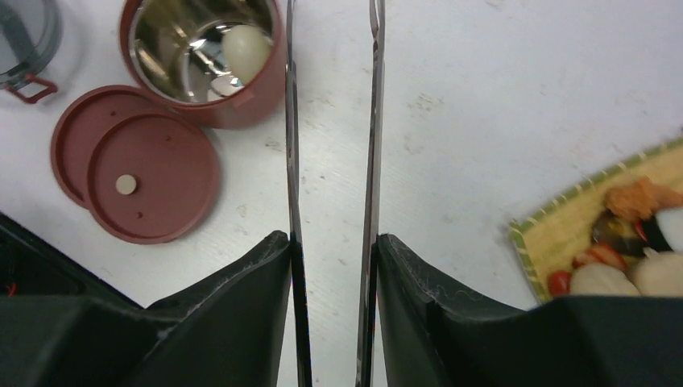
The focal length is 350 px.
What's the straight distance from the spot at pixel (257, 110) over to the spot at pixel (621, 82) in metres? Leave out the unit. 0.387
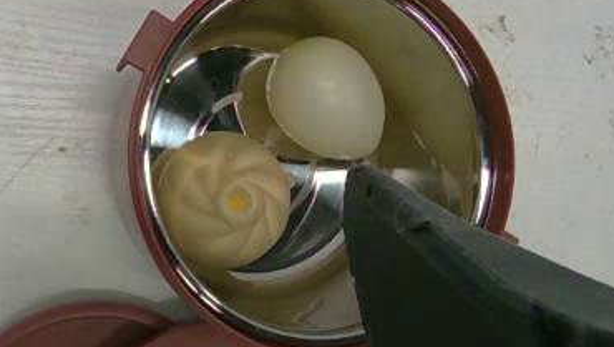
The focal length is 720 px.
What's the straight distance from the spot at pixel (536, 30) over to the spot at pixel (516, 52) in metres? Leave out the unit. 0.018
